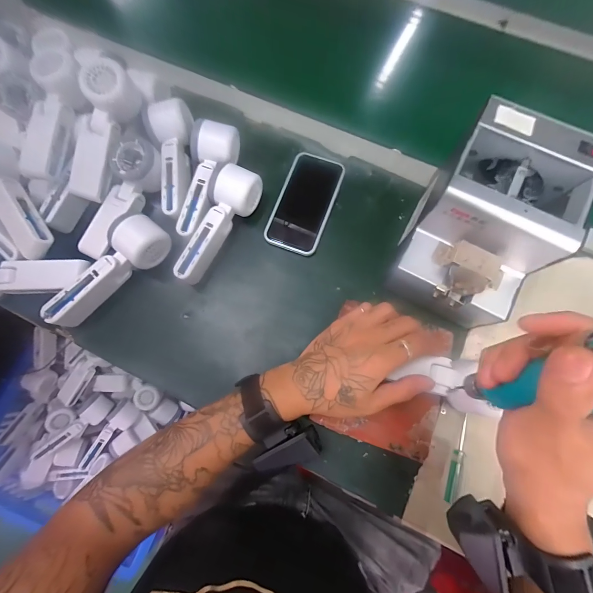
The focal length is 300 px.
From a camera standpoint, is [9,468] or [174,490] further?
[9,468]

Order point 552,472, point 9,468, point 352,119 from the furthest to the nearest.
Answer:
point 352,119 → point 9,468 → point 552,472

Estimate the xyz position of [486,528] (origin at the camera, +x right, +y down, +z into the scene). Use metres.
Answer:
(0.137, 0.167, 0.218)

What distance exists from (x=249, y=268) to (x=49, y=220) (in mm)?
248

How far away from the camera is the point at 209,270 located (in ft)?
1.31

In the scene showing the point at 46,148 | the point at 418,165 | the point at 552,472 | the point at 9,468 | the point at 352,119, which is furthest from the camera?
the point at 352,119

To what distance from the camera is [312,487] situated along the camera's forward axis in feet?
1.64

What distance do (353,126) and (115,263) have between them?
1.07m

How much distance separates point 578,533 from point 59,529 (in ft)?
1.27

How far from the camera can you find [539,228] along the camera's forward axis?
265mm

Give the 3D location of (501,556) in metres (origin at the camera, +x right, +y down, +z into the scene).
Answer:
(0.148, 0.188, 0.219)

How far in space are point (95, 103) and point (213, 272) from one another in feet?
0.80

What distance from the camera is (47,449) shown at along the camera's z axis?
1.993 feet

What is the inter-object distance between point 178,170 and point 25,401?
639 mm

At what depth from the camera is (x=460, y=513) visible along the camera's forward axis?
231mm

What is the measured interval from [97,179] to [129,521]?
376 millimetres

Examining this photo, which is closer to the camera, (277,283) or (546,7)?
(277,283)

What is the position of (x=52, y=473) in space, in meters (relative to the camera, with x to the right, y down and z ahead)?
(-0.518, 0.376, 0.644)

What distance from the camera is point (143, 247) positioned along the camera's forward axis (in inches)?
14.27

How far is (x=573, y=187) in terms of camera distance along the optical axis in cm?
29.5

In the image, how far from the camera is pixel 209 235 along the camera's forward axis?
370 millimetres

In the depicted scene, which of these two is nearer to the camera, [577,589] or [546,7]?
[577,589]

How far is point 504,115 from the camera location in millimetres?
286
